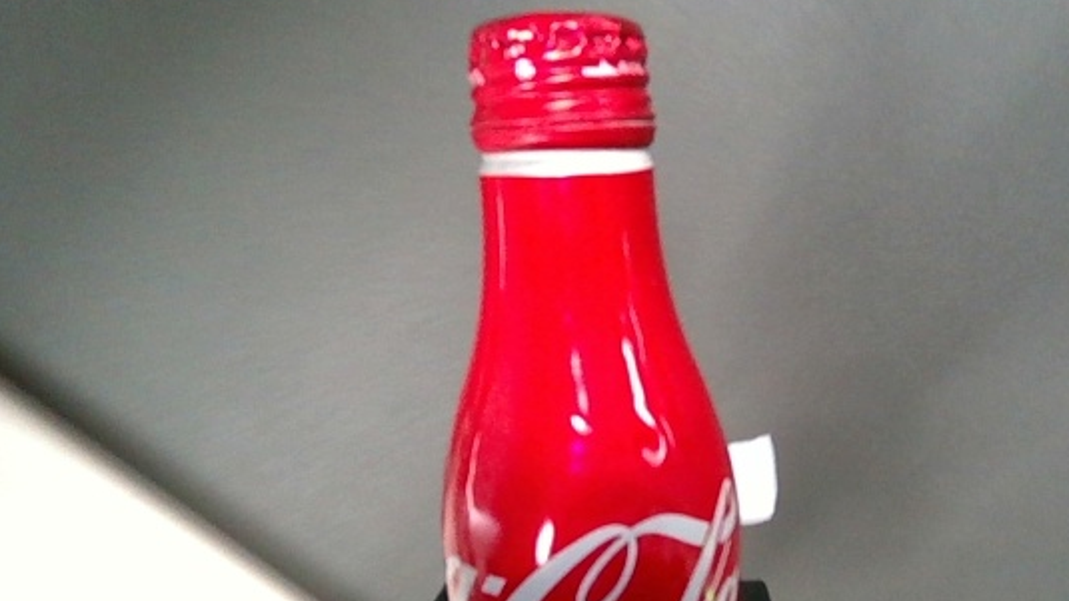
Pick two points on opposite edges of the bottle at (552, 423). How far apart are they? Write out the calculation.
Physical span ≈ 4.2 cm
Opposite edges: (456, 423), (718, 423)
Span in pixels = 718 − 456 = 262 px
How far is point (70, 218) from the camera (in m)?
0.27
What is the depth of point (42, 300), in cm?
27.2
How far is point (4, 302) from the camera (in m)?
0.27
